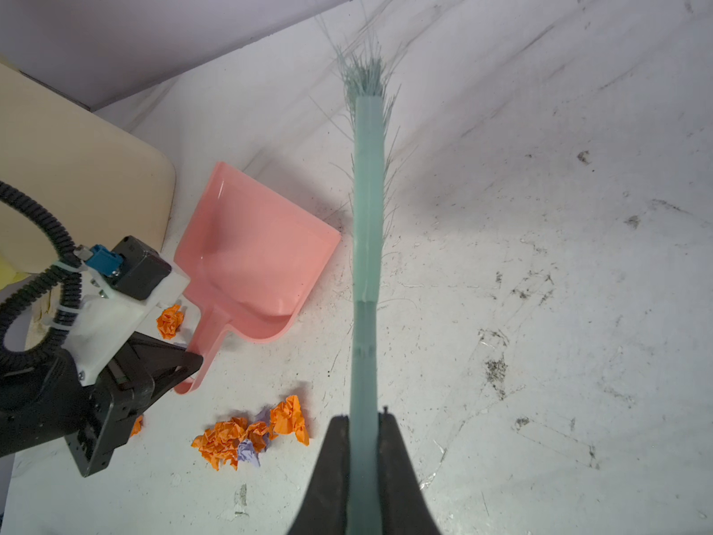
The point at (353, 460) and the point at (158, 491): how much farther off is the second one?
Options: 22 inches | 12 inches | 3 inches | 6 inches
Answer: 12 inches
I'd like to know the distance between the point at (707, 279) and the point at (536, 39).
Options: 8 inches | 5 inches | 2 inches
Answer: 8 inches
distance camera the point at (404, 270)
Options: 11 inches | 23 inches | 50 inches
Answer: 11 inches
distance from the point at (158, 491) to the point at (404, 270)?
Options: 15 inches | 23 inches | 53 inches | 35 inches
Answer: 15 inches
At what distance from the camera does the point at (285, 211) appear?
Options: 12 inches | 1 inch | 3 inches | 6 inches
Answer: 12 inches
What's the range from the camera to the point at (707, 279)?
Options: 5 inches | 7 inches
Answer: 7 inches
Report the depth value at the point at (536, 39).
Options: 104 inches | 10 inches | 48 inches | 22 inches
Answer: 10 inches
